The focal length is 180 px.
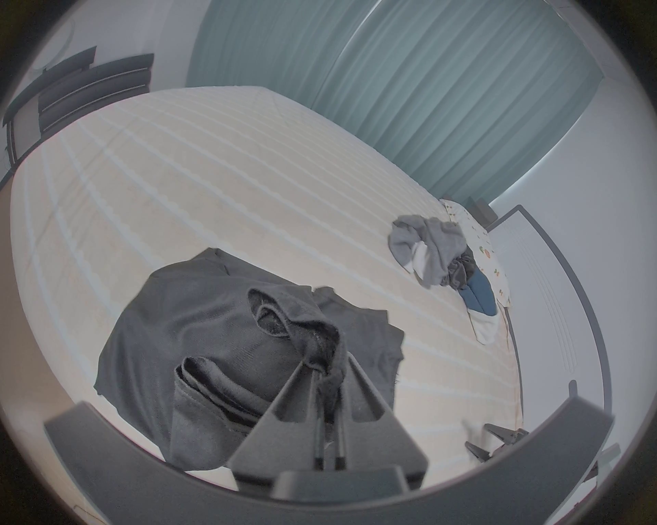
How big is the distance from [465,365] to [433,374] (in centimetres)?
15.6

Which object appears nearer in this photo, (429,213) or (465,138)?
(429,213)

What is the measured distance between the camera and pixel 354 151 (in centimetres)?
74.5

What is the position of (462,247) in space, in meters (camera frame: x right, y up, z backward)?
(0.373, 0.042, -0.416)

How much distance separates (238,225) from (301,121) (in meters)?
0.732

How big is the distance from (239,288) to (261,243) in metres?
0.096

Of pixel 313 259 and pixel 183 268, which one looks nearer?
pixel 183 268

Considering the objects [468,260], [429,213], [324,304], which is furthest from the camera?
[429,213]

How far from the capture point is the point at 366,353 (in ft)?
0.748

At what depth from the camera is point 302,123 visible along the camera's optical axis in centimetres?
65.9

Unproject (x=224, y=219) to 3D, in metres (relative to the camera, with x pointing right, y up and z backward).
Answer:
(-0.159, 0.067, -0.248)

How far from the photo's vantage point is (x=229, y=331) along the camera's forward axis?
6.05 inches

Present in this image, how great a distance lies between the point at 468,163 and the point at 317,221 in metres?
1.555

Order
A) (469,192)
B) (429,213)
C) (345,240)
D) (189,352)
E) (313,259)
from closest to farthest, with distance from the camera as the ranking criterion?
1. (189,352)
2. (313,259)
3. (345,240)
4. (429,213)
5. (469,192)

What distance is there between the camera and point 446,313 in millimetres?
402

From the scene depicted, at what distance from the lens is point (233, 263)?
206 mm

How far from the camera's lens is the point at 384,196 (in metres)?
0.589

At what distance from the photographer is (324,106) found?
3.676 ft

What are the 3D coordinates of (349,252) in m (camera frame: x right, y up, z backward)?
(0.043, 0.020, -0.341)

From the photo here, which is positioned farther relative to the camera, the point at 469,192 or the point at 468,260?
the point at 469,192

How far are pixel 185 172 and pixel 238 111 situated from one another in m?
0.442

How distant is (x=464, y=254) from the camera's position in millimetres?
462

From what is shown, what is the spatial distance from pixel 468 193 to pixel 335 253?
1.678 m
